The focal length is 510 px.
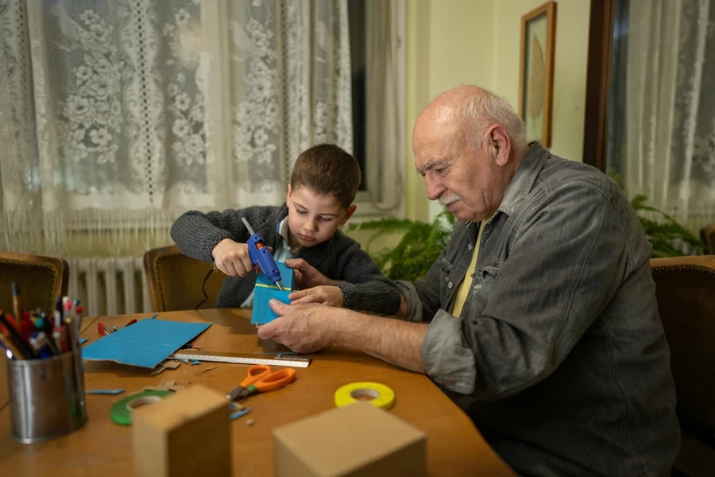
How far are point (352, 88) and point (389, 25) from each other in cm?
38

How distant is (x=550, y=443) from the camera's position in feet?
3.43

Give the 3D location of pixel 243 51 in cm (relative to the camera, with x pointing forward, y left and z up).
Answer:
(244, 55, 90)

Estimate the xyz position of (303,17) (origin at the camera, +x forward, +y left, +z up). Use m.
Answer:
(2.46, 0.26, 1.07)

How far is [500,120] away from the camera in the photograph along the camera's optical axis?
4.03ft

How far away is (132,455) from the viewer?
0.73 meters

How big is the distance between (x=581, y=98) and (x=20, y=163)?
2.48 m

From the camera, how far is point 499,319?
0.97 m

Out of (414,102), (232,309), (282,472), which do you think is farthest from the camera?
(414,102)

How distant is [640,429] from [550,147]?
5.26 feet

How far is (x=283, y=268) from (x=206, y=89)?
147cm

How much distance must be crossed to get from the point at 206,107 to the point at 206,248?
1.19 metres

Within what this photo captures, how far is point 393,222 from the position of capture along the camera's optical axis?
2.54 meters

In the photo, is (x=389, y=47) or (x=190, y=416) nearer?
(x=190, y=416)

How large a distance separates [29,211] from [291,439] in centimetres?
228

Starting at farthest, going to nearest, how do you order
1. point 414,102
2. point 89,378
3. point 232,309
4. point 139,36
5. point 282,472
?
point 414,102, point 139,36, point 232,309, point 89,378, point 282,472

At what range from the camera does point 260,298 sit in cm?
125

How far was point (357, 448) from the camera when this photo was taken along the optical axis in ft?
1.72

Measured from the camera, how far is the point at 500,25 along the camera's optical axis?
2.74 meters

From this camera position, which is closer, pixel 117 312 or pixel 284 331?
pixel 284 331

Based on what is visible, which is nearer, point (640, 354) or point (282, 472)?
point (282, 472)

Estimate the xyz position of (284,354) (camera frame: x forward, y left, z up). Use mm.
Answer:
(1147, 165, -262)

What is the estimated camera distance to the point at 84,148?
2354 mm
